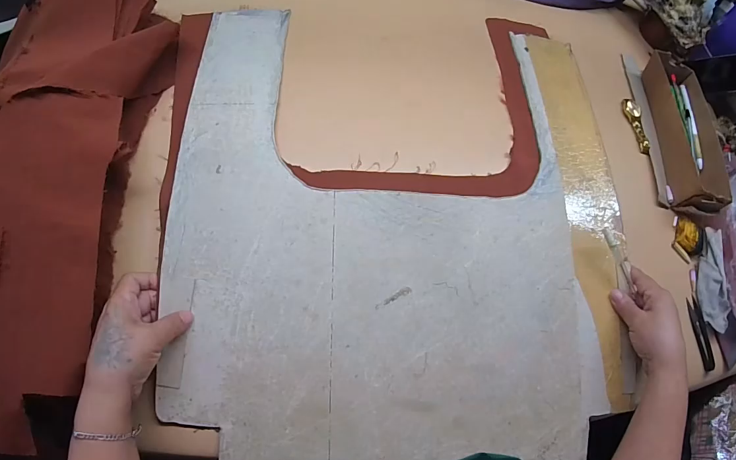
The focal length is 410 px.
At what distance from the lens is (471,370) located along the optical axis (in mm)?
337

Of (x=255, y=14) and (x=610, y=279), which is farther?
(x=255, y=14)

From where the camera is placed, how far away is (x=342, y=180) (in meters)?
0.382

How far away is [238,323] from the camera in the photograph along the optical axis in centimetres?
32.7

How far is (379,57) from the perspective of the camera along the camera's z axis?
0.437m

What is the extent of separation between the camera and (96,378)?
8.93 inches

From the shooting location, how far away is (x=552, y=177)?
406mm

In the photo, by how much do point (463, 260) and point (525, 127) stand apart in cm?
18.1

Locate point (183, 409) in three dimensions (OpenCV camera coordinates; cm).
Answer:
(-15.7, 15.1, 29.6)

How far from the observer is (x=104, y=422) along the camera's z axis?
0.715 ft

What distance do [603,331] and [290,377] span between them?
30.6 centimetres

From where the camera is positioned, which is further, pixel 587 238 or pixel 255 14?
pixel 255 14

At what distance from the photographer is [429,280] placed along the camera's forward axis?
36.2 cm

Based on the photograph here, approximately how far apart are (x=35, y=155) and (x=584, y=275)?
1.702 ft

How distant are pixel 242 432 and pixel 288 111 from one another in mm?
310

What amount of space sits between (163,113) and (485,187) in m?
0.350

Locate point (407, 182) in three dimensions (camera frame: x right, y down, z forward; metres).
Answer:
(0.038, -0.045, 0.390)

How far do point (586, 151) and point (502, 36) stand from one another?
18.7 cm

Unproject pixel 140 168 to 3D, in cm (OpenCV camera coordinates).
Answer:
(-23.3, -6.9, 37.1)

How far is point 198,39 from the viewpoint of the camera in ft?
1.367
